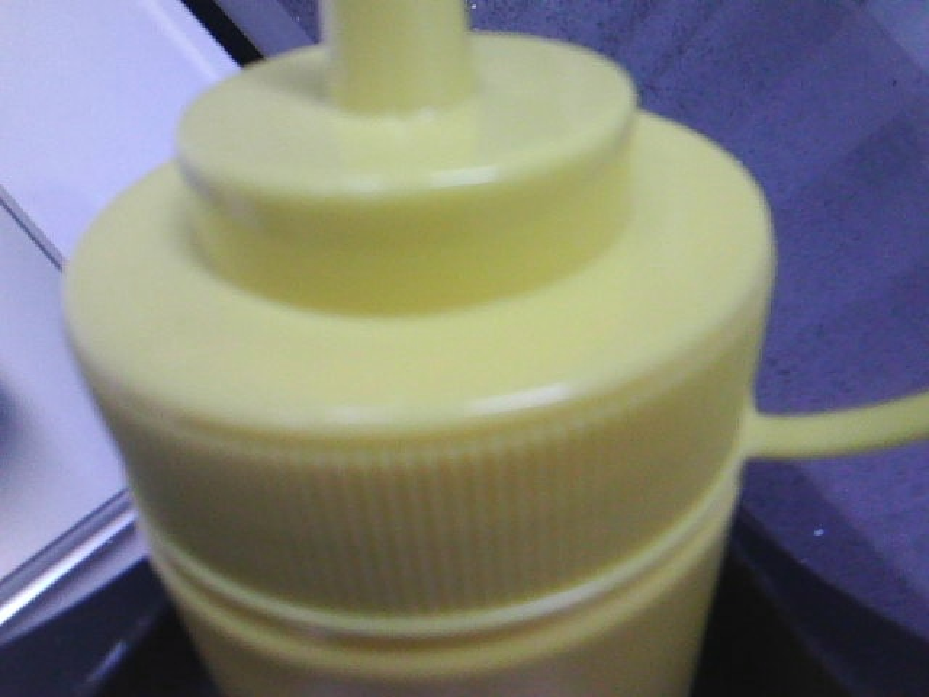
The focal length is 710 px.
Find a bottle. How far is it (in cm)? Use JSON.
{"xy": [417, 337], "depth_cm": 5.8}
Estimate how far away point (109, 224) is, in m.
0.073
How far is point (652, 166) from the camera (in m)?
0.080
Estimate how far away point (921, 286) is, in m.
0.472
